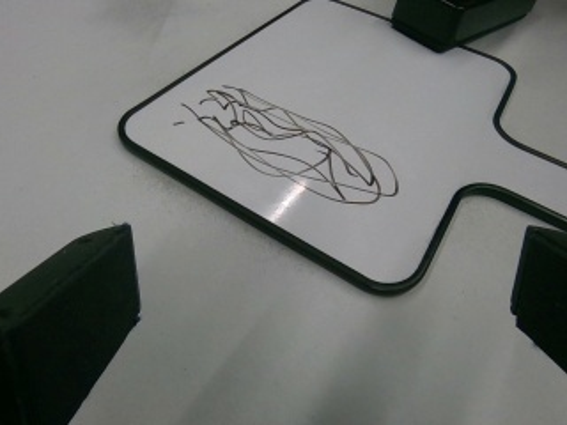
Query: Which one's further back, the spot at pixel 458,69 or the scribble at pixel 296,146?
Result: The spot at pixel 458,69.
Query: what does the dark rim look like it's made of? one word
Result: plastic
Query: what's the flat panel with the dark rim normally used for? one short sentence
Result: It's for writing or drawing on with a marker and wiping clean.
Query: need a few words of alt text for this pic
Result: Dark scribble on a small whiteboard
